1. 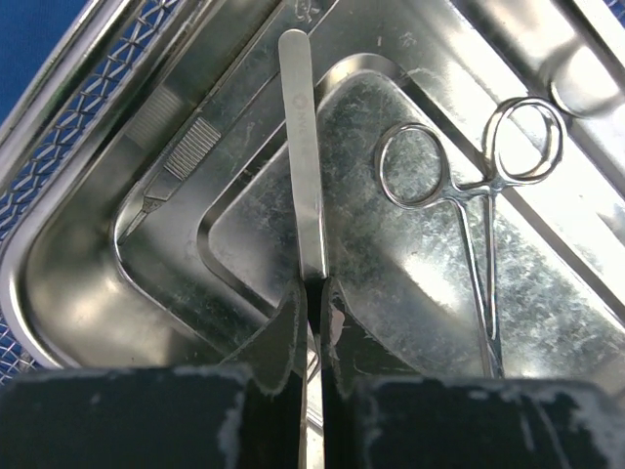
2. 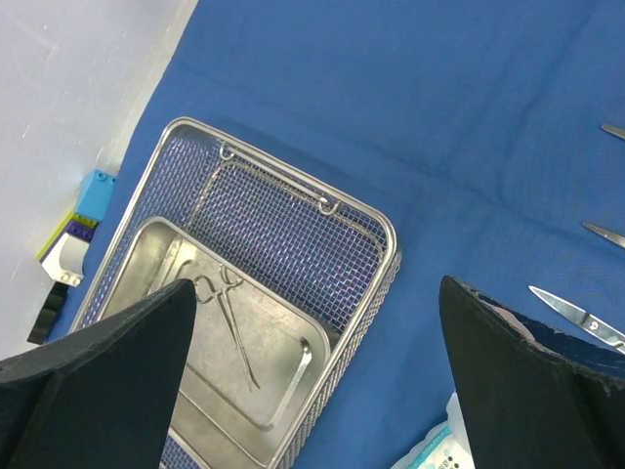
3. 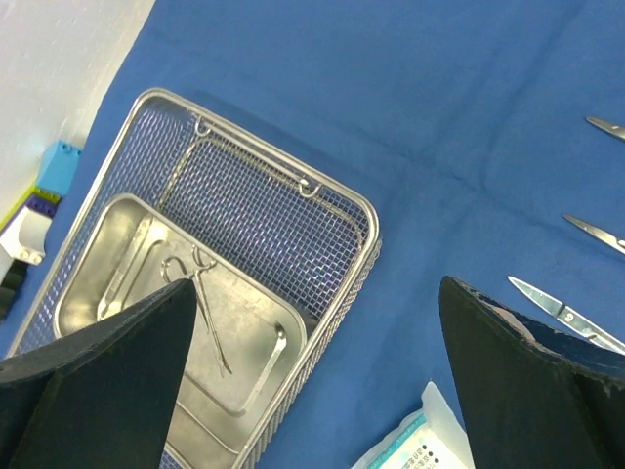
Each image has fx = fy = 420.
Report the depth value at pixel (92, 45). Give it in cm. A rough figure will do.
47
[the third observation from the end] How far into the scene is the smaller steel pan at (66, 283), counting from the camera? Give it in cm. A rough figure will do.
13
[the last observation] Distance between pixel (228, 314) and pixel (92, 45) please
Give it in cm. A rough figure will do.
34
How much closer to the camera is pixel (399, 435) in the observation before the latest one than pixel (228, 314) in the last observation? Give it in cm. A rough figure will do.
6
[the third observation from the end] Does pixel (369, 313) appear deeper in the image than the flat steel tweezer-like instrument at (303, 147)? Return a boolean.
True
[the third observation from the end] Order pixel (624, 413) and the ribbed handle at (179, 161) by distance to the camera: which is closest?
ribbed handle at (179, 161)
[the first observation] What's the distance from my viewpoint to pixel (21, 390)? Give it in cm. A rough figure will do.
3
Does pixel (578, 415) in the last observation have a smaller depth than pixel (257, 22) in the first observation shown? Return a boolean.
True
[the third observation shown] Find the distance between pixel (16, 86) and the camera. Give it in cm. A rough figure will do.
43
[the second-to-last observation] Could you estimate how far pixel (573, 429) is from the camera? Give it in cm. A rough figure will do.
7
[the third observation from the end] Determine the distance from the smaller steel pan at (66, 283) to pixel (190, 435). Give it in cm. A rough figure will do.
12
